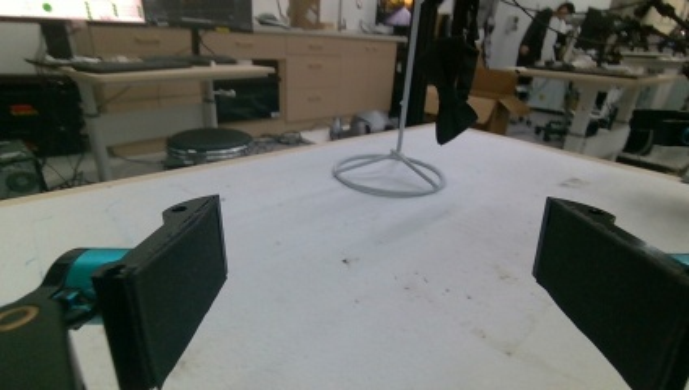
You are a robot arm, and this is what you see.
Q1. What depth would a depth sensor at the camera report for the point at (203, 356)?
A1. Approx. 0.18m.

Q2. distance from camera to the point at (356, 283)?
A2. Approx. 0.24m.

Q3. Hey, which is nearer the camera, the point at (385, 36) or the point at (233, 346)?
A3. The point at (233, 346).

